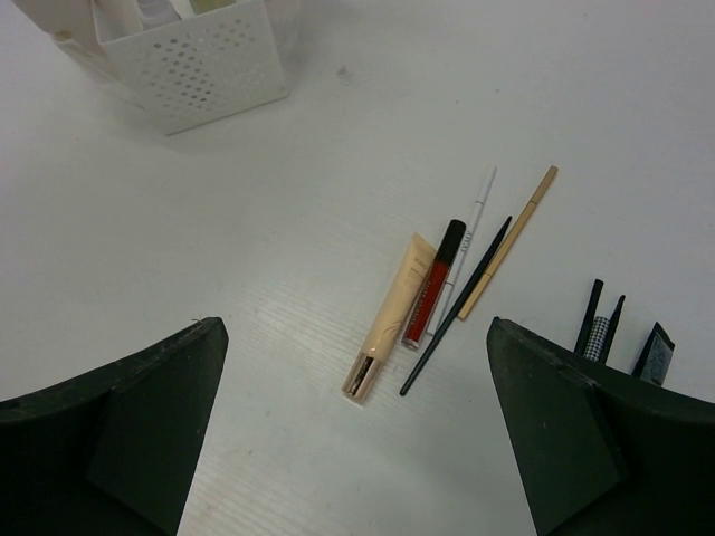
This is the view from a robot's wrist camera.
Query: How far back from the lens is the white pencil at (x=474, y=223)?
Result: Around 34.2 centimetres.
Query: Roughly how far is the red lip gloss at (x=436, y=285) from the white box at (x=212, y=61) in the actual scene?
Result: Around 24.3 centimetres.
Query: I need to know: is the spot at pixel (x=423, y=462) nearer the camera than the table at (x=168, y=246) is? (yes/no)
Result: Yes.
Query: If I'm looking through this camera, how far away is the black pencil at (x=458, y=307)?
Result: Around 31.8 centimetres.
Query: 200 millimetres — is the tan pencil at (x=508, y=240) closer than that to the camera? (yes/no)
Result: No.
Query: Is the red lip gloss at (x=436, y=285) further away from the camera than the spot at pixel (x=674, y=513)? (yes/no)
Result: Yes.
